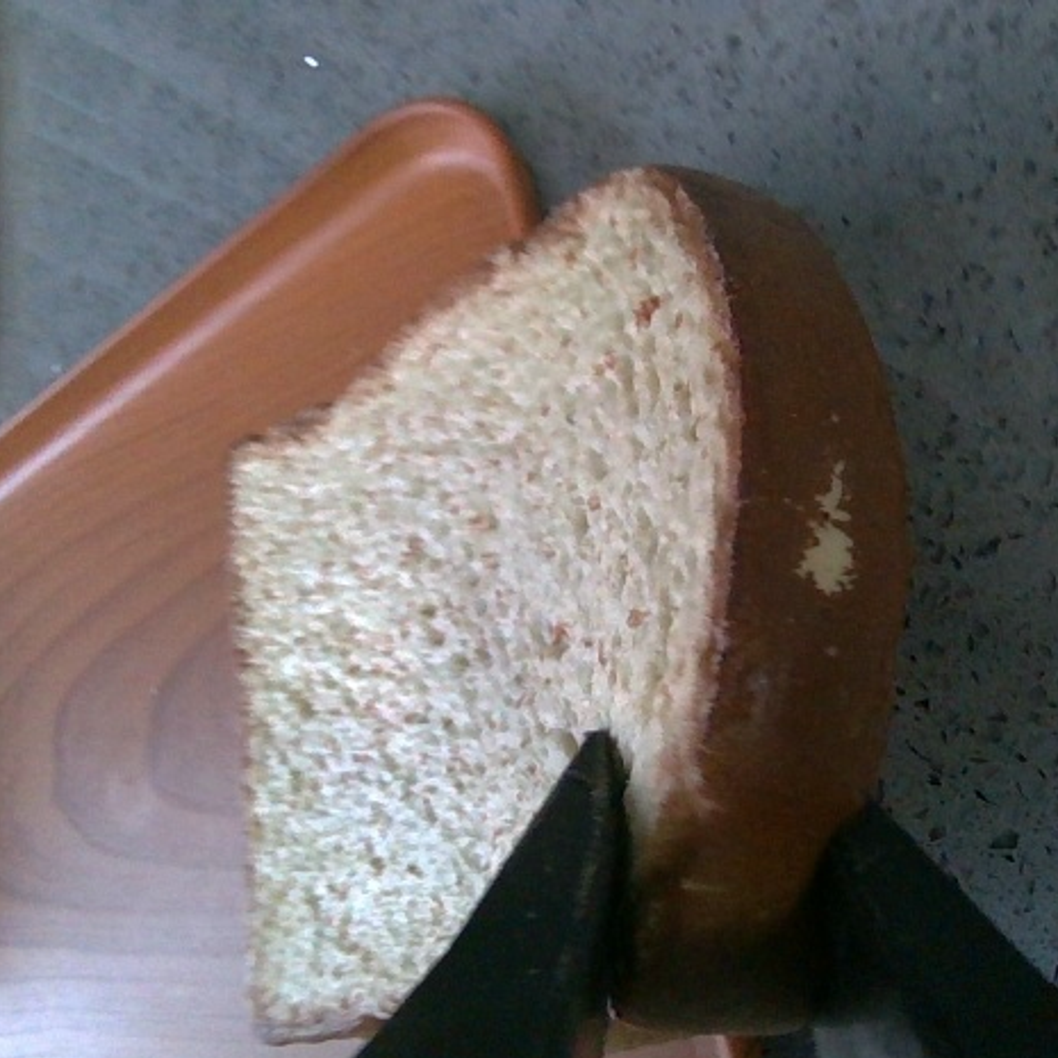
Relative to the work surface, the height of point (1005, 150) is zero centimetres.
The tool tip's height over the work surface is four centimetres.
